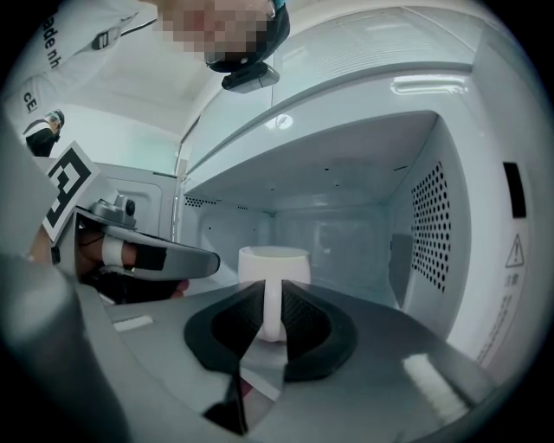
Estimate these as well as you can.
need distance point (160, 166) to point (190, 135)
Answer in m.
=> 0.82
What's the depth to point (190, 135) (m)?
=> 1.97
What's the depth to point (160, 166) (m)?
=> 1.89
